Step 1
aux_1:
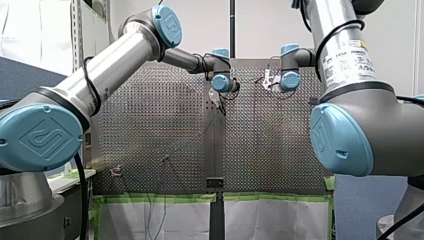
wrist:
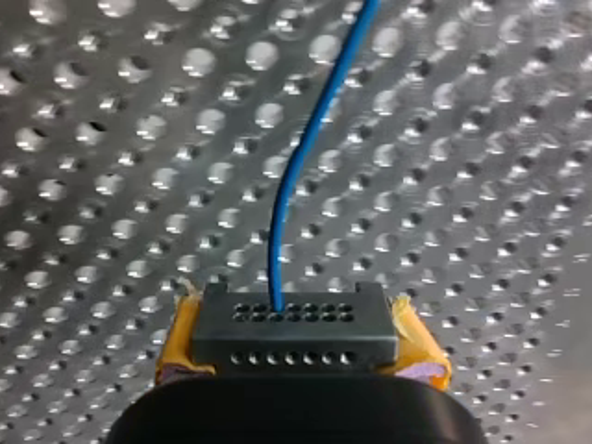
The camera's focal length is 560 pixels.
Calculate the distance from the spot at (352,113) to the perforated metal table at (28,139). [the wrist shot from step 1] 10.9 cm
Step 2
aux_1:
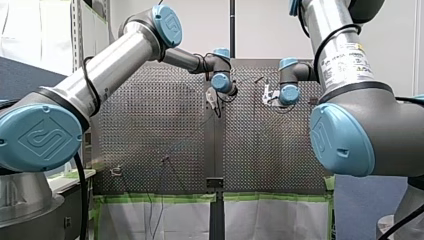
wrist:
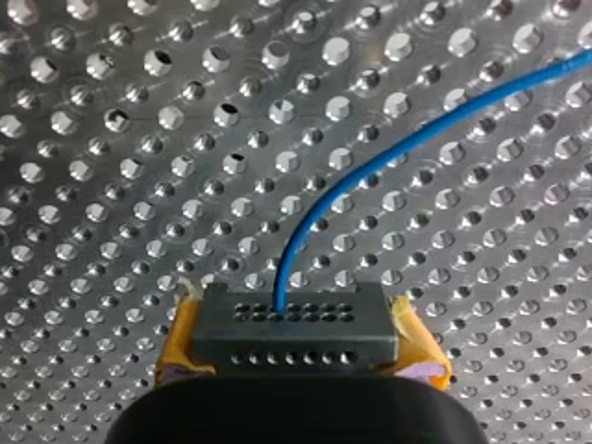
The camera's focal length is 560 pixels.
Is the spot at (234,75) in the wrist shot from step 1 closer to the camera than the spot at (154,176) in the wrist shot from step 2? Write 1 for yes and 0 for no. 1
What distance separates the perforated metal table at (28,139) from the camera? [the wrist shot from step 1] 18.7 cm
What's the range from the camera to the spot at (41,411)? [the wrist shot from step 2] 31.3 cm
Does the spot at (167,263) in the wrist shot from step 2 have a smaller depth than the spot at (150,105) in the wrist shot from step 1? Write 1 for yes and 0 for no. 0
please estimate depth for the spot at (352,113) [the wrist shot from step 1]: 19.1 cm
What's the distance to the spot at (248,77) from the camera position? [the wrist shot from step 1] 18.1 cm
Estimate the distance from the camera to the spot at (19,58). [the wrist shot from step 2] 19.0 cm
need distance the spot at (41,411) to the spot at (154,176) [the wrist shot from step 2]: 18.2 cm
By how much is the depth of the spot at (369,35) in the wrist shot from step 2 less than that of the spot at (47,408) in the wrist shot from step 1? 8.6 cm
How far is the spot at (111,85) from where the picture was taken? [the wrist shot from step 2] 19.5 cm
